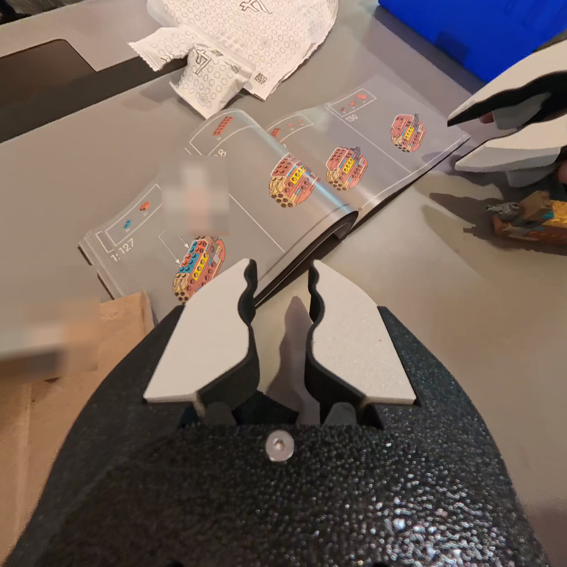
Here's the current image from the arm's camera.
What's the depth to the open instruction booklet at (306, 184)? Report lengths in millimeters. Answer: Approximately 161 millimeters.
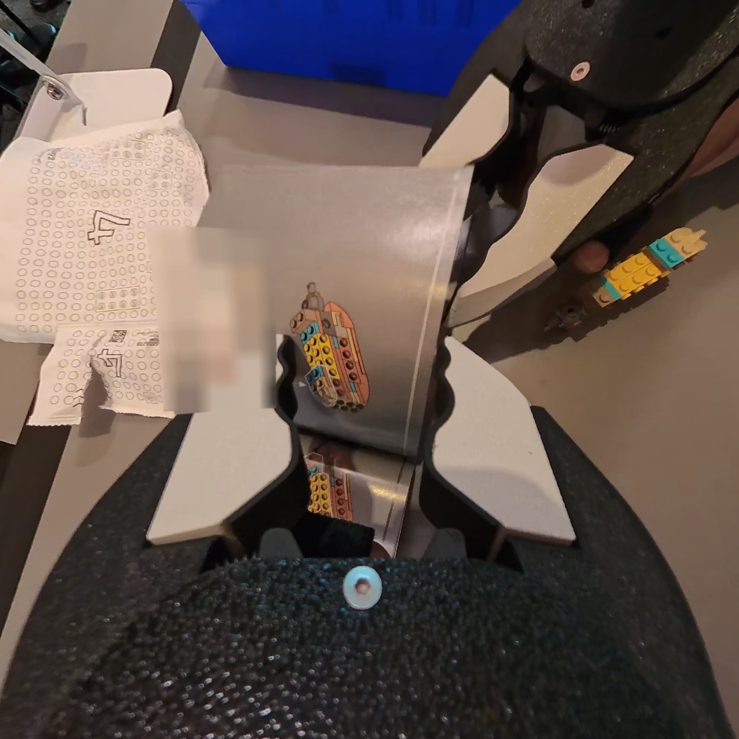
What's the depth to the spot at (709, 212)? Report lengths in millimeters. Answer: Approximately 207 millimeters.
